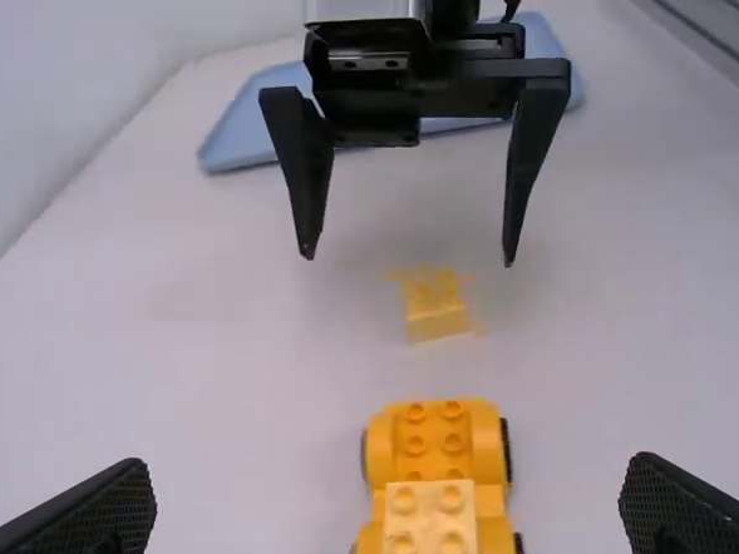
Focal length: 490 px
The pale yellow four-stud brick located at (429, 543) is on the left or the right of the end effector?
Right
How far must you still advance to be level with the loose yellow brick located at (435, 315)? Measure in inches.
About 6.5 in
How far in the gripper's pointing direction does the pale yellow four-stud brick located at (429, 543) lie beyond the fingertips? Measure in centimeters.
About 3.9 cm
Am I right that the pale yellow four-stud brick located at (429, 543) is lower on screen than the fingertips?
Yes
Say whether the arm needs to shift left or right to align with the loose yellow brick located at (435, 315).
Right
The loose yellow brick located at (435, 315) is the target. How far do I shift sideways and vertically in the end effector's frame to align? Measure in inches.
1.0 in to the right and 1.9 in down
